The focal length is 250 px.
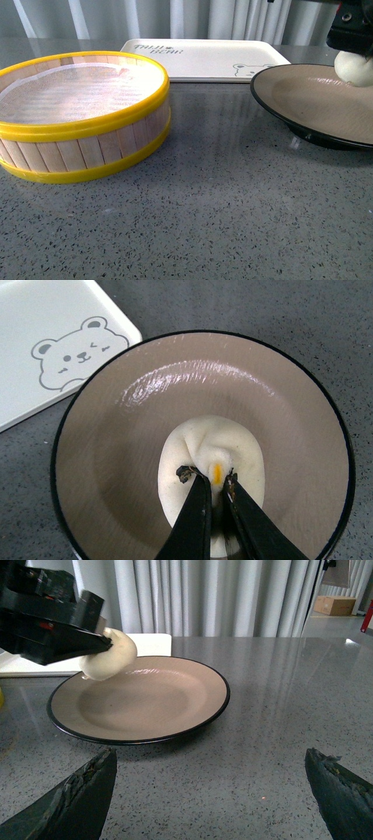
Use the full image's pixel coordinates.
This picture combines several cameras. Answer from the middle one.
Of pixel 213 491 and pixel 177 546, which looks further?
pixel 213 491

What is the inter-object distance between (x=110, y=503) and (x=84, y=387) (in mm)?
98

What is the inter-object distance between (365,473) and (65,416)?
0.258 metres

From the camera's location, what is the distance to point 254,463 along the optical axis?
10.1 centimetres

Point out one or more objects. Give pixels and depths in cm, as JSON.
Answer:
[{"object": "plate", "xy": [112, 479], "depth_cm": 19.6}]

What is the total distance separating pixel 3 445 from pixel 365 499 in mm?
338

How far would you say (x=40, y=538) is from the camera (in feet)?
0.668

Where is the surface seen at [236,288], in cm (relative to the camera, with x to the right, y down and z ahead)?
(7.1, -18.4, 35.6)

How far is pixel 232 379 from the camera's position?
233mm

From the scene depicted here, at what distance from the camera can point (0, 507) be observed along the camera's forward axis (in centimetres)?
21.8

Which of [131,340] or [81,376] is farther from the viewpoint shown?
[131,340]

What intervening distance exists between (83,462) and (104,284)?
31.4cm

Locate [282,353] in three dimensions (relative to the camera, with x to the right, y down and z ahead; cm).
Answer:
(8.3, -5.8, 21.8)

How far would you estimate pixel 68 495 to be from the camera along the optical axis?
0.174m

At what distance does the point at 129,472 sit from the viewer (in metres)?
0.204

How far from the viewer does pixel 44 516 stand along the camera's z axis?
212mm

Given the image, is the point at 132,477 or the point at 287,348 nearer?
the point at 132,477

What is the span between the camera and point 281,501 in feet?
0.596
